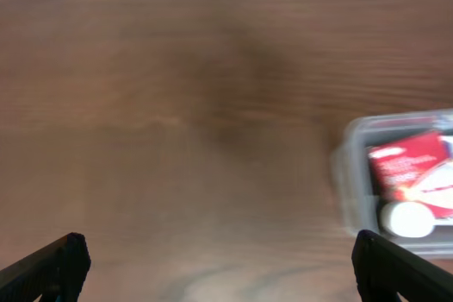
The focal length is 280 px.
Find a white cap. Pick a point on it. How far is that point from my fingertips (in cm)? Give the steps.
Where the fingertips would meet: pixel (211, 246), depth: about 9.5 cm
White cap: pixel (407, 219), depth: about 31.5 cm
Forward = object depth - fingertip depth = 31.5 - 9.5 = 22.0 cm
Right of the fingertips: about 22.1 cm
Down from the fingertips: about 4.8 cm
Straight-line distance = sqrt(forward^2 + right^2 + down^2) = sqrt(22.0^2 + 22.1^2 + 4.8^2) = 31.6 cm
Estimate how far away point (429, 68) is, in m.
0.38
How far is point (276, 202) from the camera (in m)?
0.36
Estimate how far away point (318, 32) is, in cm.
40.7
